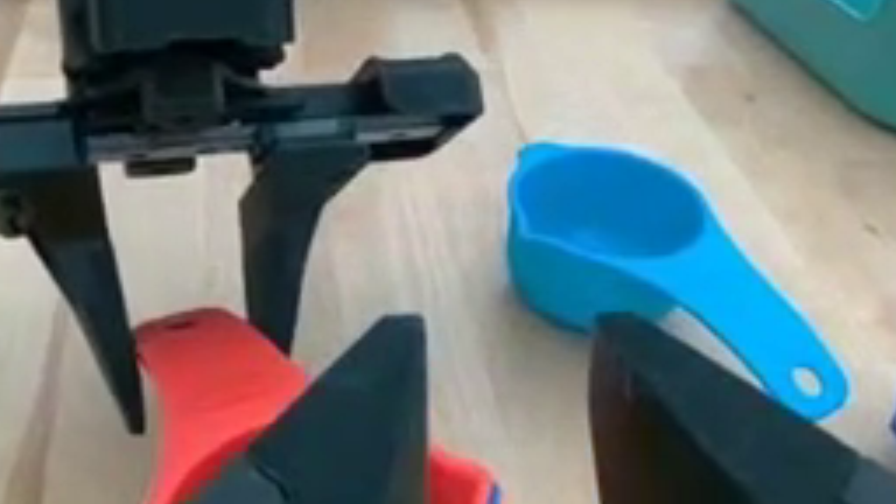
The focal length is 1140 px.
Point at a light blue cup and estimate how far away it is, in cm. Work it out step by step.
Pixel: (663, 243)
Edge pixels: (508, 205), (799, 315)
Span in pixels = sqrt((799 - 508)^2 + (315 - 205)^2) = 311 px
True span ≈ 10.3 cm
Depth = focal length * true span / span in pixels = 1140 * 10.3 / 311 = 37.8 cm
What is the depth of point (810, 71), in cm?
57.0
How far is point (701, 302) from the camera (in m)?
0.36
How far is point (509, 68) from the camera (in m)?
0.55
